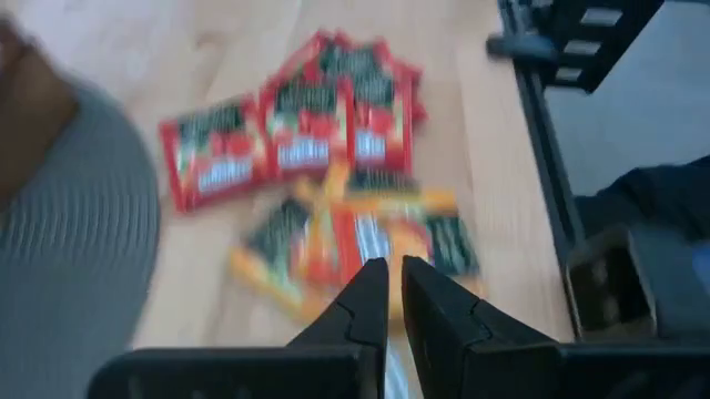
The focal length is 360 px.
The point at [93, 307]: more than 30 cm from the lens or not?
Nope
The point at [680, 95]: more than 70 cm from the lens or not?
Yep
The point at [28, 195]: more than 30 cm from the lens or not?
Nope
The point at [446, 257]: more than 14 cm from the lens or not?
Yep
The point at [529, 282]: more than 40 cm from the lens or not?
Nope
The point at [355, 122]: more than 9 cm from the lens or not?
Yep
